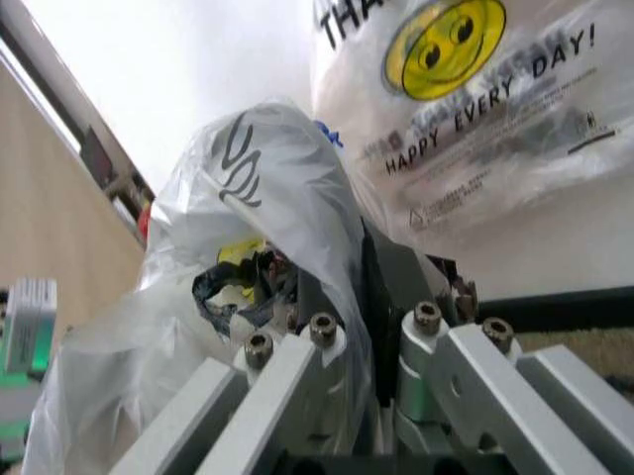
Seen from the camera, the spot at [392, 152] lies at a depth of 39.3 cm.
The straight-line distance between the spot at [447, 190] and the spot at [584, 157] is 13.4 cm.
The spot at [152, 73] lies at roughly 63.6 cm from the camera.
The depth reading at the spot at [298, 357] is 7.6 cm.
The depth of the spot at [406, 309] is 9.7 cm.
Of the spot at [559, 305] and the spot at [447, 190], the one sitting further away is the spot at [559, 305].
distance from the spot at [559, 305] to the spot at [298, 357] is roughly 51.2 cm
